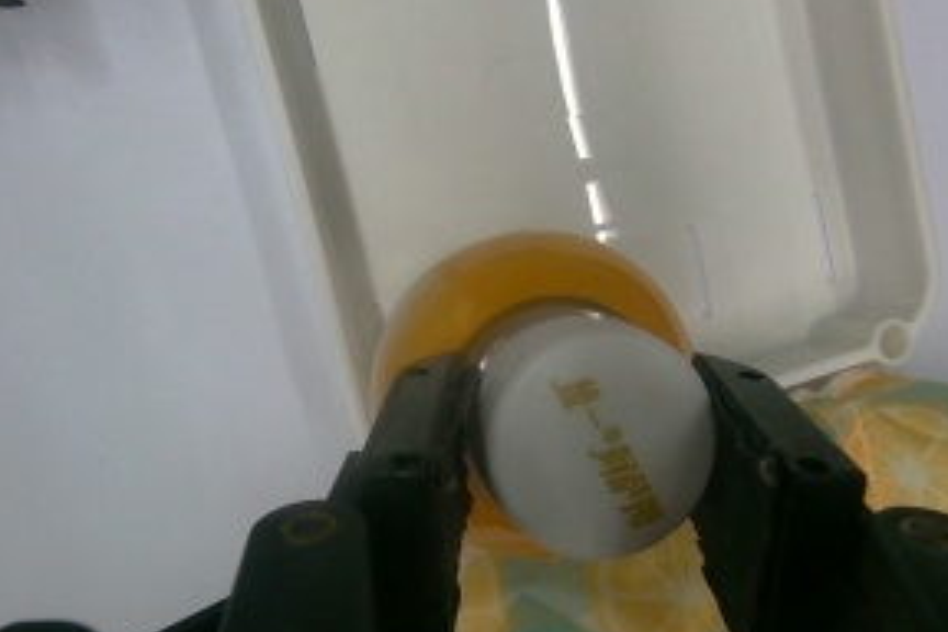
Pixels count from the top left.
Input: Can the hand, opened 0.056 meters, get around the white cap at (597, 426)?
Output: yep
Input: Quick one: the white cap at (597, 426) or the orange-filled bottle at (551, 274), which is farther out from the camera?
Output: Of the orange-filled bottle at (551, 274) and the white cap at (597, 426), the more remote from the camera is the orange-filled bottle.
